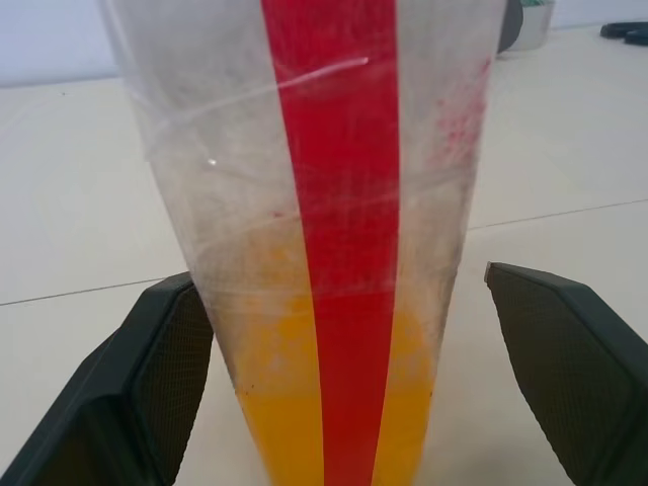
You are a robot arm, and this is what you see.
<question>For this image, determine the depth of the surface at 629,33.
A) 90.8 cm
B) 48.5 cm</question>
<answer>B</answer>
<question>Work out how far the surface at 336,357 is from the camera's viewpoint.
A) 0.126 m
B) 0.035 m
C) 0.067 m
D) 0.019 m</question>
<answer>C</answer>
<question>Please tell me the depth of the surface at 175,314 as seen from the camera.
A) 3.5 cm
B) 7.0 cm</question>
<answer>B</answer>
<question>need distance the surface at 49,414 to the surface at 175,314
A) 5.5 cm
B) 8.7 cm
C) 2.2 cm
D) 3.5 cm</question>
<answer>C</answer>
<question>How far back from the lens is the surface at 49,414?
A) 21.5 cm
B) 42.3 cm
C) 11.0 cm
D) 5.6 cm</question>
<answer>D</answer>
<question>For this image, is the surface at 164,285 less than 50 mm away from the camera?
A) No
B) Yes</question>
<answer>A</answer>
